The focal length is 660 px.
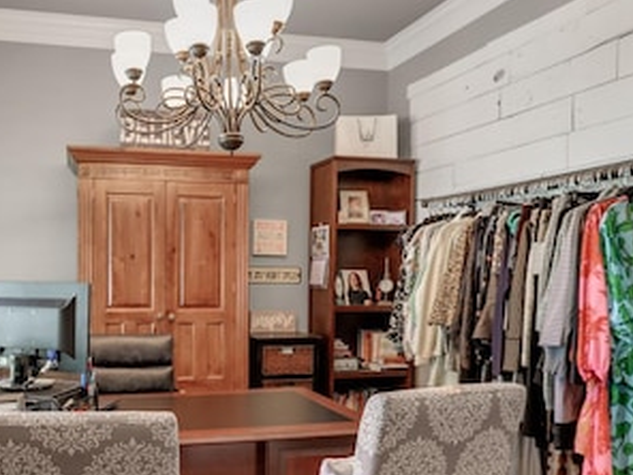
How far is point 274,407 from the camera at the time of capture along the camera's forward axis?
244 centimetres

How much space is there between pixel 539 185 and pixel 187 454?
86.6 inches

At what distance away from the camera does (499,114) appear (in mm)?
3818

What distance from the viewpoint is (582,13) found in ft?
11.0

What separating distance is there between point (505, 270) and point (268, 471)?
1439 millimetres

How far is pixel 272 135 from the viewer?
4.56 meters

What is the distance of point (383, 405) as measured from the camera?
140 centimetres

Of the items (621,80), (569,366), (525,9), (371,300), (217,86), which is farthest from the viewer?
(371,300)

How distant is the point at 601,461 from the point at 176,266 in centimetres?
236

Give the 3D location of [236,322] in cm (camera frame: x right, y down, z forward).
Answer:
(-50, 52, 394)

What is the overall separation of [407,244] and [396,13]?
1.52 meters

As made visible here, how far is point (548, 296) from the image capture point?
268 cm

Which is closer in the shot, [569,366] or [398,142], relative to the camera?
[569,366]

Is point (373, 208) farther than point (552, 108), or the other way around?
point (373, 208)

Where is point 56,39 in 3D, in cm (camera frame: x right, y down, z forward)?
(-166, -126, 406)

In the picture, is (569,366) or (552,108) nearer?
(569,366)

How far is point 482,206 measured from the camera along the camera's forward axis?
3691 mm

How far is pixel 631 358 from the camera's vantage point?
8.08 ft

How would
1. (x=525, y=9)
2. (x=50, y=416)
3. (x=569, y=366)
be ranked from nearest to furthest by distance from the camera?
(x=50, y=416) < (x=569, y=366) < (x=525, y=9)

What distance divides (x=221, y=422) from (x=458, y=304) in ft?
5.07

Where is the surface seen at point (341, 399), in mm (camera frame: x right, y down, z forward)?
(144, 1066, 4327)

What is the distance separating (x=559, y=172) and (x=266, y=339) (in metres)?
1.86

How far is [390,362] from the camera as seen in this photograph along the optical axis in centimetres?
436
